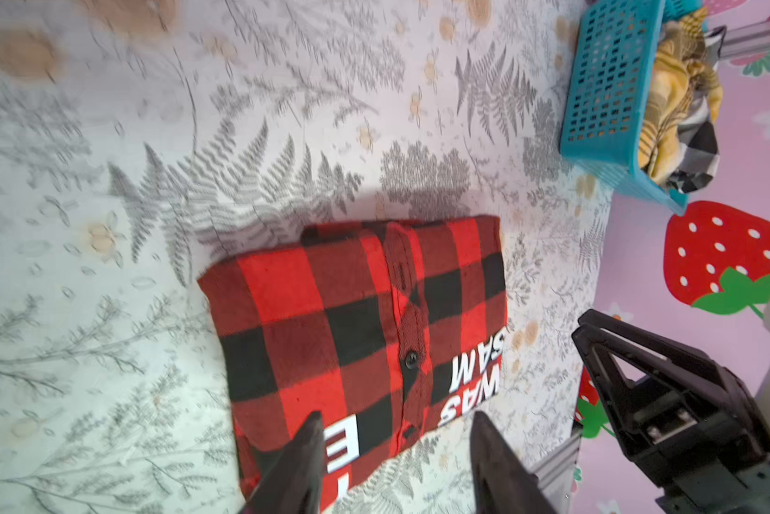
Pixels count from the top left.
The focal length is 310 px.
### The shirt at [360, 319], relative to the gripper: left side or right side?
Left

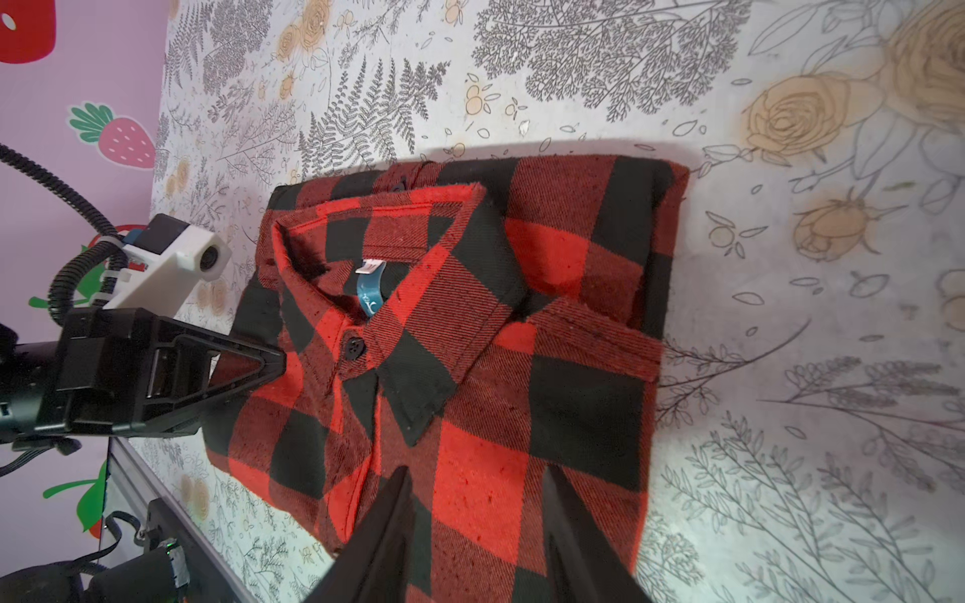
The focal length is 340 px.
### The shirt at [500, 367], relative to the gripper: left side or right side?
Right

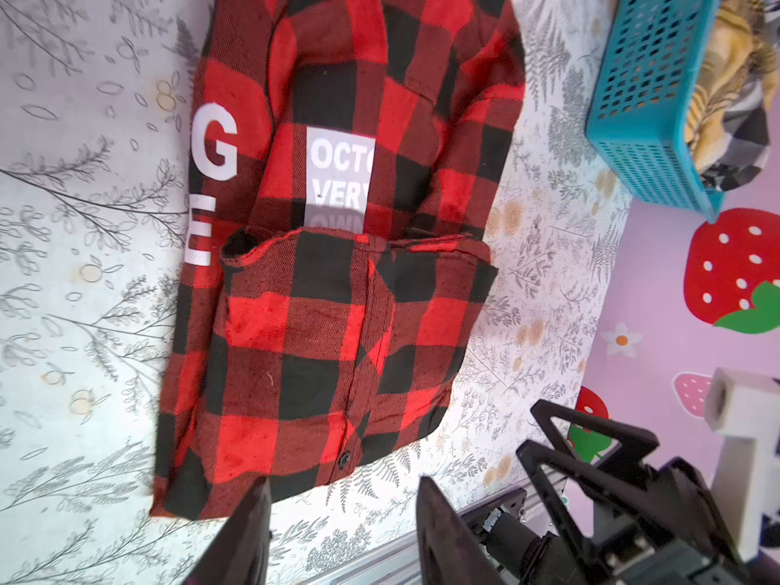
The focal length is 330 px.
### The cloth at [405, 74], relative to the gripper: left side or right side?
Right

